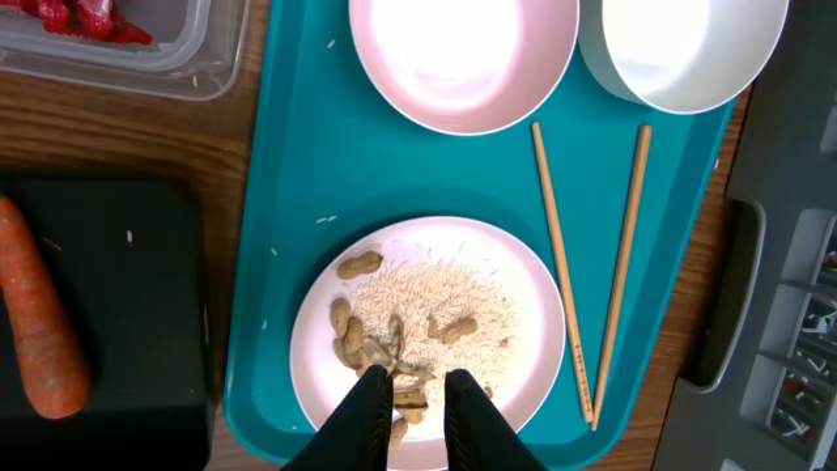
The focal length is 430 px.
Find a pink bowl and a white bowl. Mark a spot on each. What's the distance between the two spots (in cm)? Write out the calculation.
Pink bowl: pixel (466, 58), depth ≈ 25.4 cm
White bowl: pixel (675, 52), depth ≈ 28.1 cm
Offset across the image ≈ 14.4 cm
Depth offset = 28.1 - 25.4 = 2.7 cm
Straight-line distance = √(offset across the image² + depth offset²) = √(14.4² + 2.7²) = 14.7 cm
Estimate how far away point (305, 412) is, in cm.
27.5
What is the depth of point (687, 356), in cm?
35.5
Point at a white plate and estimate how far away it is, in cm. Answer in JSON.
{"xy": [428, 240], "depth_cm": 27.8}
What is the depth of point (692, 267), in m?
0.335
